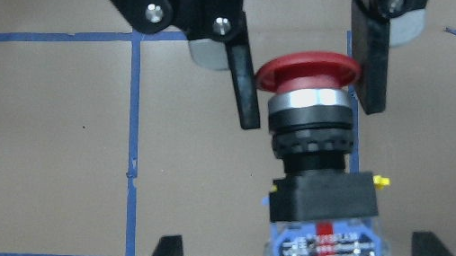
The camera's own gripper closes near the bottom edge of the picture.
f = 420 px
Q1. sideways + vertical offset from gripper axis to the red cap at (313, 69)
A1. The alignment correction needed for the red cap at (313, 69) in the tool frame is 7 mm to the right and 69 mm up.

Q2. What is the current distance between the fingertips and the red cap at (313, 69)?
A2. The fingertips are 70 mm from the red cap at (313, 69).

